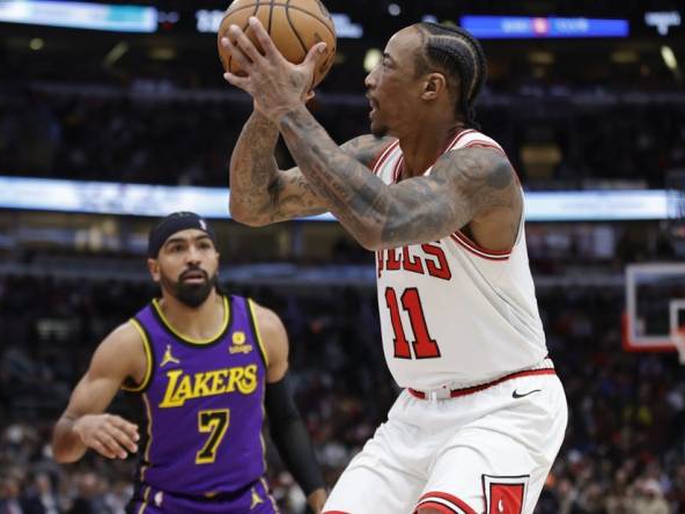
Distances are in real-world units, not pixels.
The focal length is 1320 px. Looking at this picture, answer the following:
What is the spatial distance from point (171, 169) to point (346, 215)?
941 inches

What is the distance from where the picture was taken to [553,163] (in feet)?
97.9

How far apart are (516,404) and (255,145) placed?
126 centimetres

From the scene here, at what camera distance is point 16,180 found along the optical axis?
85.0 ft

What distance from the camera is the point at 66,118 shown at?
28756mm

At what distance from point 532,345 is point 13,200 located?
2266 cm

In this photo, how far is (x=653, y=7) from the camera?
91.3 ft

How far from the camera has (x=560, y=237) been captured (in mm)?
29061

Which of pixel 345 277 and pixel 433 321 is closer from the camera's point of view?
pixel 433 321

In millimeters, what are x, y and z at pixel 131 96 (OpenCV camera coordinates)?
(-4715, -3580, 29347)

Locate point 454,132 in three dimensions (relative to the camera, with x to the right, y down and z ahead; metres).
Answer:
(0.37, -0.41, 4.37)

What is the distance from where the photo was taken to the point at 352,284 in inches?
1088

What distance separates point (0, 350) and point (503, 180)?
20901 mm

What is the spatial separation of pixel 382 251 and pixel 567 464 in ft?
51.1

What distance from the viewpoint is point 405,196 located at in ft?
12.8

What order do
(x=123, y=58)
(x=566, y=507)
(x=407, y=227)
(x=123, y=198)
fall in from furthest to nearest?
(x=123, y=58), (x=123, y=198), (x=566, y=507), (x=407, y=227)

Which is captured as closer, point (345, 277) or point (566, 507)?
point (566, 507)

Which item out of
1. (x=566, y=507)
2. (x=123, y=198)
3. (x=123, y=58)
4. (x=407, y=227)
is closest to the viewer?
(x=407, y=227)

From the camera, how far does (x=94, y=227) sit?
29.1 metres

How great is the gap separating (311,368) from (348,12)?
7484 millimetres

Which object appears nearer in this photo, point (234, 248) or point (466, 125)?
point (466, 125)

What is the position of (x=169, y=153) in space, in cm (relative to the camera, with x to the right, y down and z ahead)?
(-373, -224, 2839)

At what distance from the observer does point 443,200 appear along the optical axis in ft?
12.9
